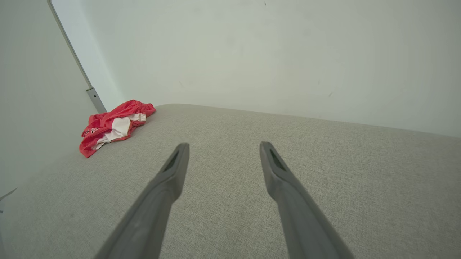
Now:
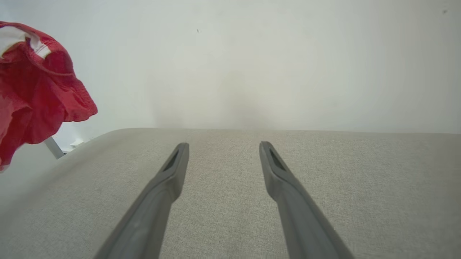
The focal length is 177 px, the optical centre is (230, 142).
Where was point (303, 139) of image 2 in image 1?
[389, 136]
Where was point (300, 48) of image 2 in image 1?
[389, 28]
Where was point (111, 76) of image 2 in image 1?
[164, 47]
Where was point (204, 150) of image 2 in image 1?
[269, 133]
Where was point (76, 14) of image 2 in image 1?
out of view
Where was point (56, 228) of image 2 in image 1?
[125, 193]
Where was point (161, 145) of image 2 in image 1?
[220, 123]
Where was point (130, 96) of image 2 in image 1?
[181, 70]
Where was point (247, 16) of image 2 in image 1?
out of view
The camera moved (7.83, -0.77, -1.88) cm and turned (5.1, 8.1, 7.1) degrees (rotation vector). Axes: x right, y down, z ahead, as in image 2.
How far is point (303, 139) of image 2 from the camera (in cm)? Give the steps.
Match in image 1: (389, 136)
Lens distortion: too large to triangulate
Depth by eye ~ 33.7 cm
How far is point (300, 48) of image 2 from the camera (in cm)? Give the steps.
Match in image 1: (389, 28)
Lens distortion: too large to triangulate
Depth by eye ~ 44.5 cm
